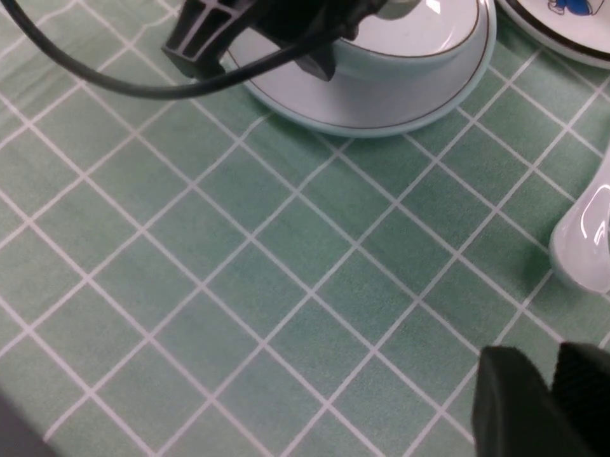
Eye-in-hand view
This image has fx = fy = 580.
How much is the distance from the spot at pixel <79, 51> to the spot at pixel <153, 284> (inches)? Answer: 6.3
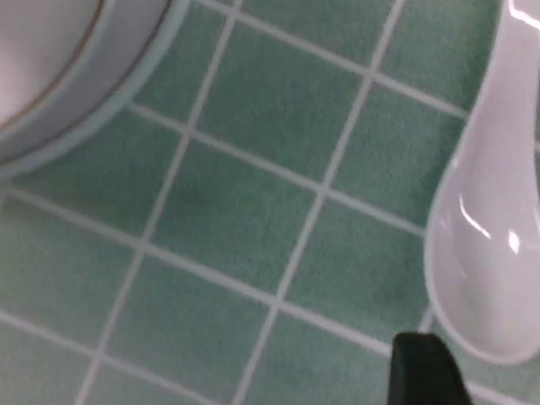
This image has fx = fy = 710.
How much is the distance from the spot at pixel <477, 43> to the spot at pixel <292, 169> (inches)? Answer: 3.0
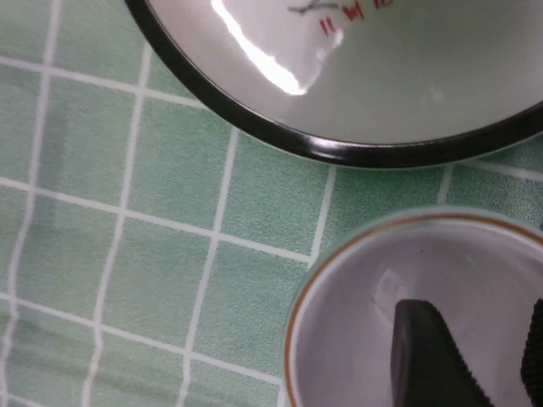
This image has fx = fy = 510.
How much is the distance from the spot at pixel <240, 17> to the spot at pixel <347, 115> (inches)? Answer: 2.0
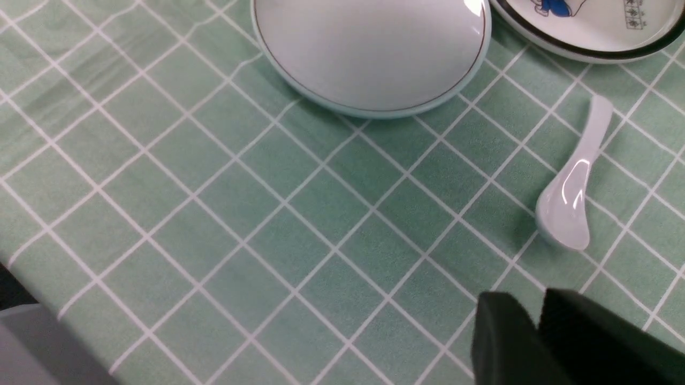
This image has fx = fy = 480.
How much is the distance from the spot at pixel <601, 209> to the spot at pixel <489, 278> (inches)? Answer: 4.1
